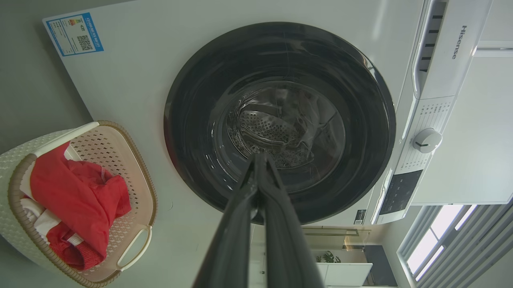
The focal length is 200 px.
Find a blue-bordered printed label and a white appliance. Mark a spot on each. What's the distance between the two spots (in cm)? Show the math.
Blue-bordered printed label: pixel (73, 32), depth ≈ 34.9 cm
White appliance: pixel (148, 34), depth ≈ 35.0 cm
Difference in the image plane ≈ 15.1 cm
Depth difference = 35.0 - 34.9 = 0.1 cm
Straight-line distance = √(difference in the image plane² + depth difference²) = √(15.1² + 0.1²) = 15.1 cm
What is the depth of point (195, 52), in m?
0.342
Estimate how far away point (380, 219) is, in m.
0.619
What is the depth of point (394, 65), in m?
0.362
